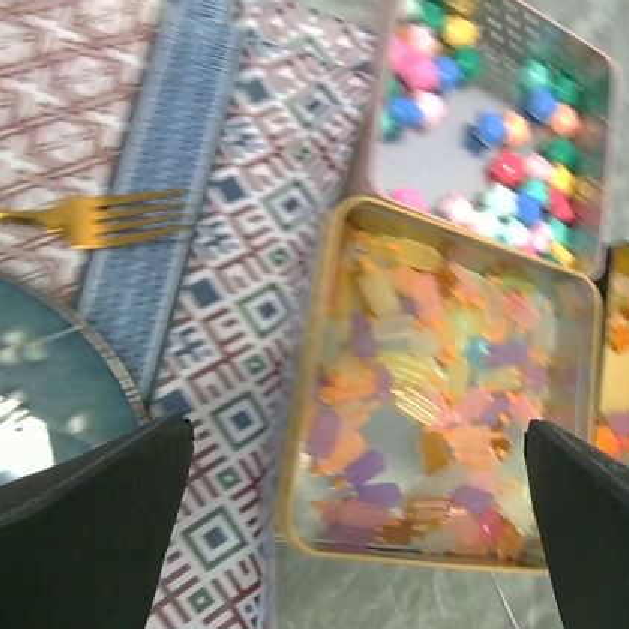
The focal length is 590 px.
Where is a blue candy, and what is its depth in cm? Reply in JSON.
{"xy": [404, 110], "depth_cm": 36.7}
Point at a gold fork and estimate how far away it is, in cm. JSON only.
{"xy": [93, 222], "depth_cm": 29.5}
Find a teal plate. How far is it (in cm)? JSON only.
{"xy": [14, 388], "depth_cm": 26.1}
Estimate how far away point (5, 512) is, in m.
0.083
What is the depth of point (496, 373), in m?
0.382
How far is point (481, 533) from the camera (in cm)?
35.8
